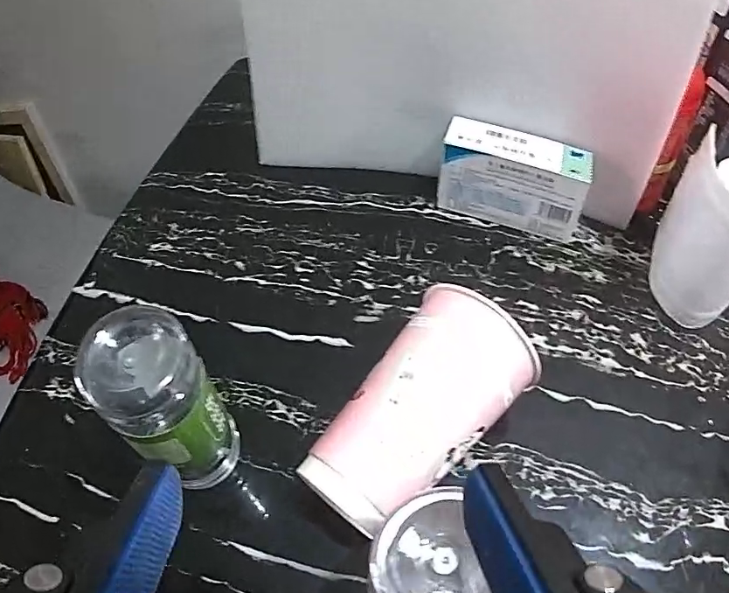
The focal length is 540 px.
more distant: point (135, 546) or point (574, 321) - point (574, 321)
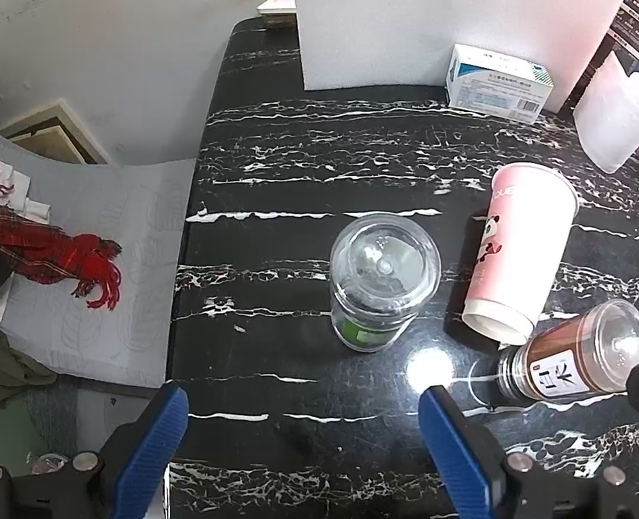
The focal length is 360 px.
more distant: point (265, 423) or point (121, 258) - point (121, 258)
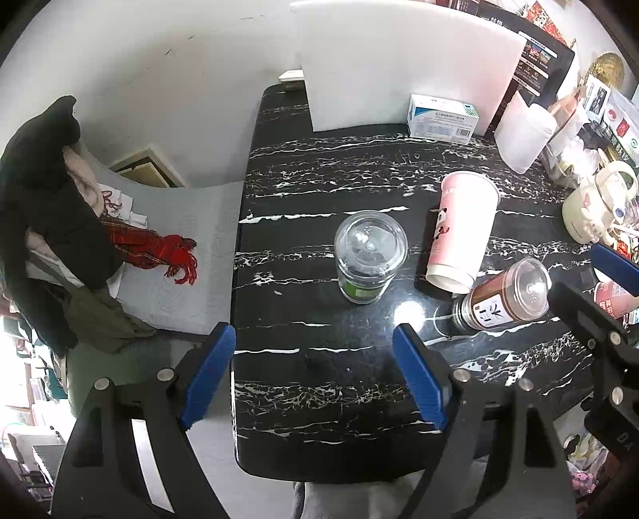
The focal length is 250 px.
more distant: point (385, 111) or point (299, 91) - point (299, 91)
